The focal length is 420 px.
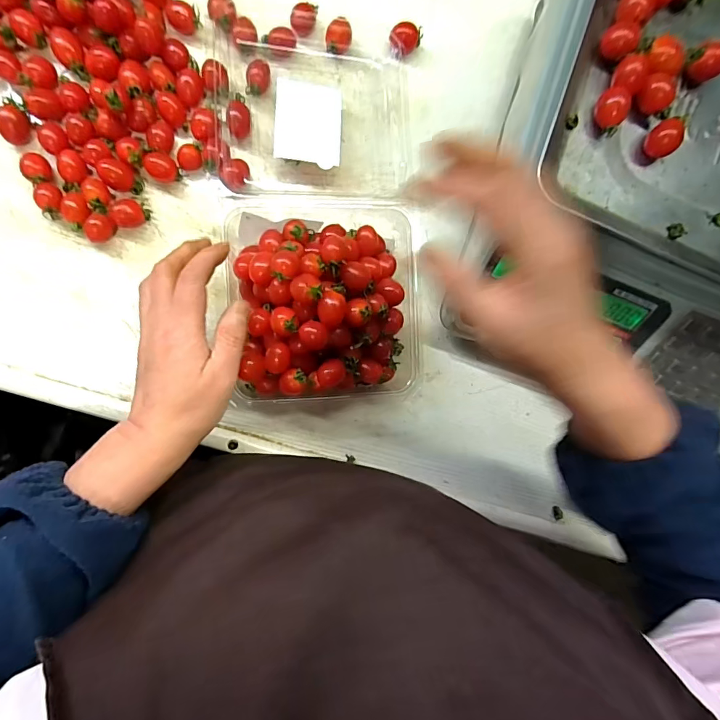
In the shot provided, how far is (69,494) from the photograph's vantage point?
10.03 inches

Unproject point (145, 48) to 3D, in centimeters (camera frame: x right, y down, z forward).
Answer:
(-19.1, -27.1, 38.1)

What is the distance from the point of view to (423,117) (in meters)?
0.450

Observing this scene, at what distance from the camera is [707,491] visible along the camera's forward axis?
0.259 metres

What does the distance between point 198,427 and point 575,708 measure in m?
0.248

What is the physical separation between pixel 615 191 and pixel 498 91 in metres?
0.196

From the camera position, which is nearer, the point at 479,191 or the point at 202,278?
the point at 479,191

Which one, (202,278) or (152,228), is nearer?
(202,278)

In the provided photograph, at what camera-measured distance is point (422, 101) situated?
449 mm

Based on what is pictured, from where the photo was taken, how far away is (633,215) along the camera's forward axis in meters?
0.344

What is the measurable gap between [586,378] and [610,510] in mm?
102

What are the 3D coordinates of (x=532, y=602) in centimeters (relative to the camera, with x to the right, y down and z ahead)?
(8.7, 12.5, 20.9)

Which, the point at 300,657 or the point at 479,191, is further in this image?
the point at 479,191

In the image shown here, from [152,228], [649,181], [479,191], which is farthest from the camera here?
[152,228]

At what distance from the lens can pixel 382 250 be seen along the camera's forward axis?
0.389 meters

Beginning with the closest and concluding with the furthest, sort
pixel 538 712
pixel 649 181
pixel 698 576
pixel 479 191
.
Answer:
pixel 538 712 < pixel 479 191 < pixel 698 576 < pixel 649 181

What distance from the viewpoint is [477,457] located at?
437 millimetres

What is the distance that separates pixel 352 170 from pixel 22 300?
0.336 meters

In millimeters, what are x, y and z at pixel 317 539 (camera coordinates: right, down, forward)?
(-24, 99, 220)

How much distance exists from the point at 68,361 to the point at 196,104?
0.865ft

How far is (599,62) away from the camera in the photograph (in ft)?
1.112

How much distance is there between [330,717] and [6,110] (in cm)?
49.6

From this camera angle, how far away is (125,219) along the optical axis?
0.387 m
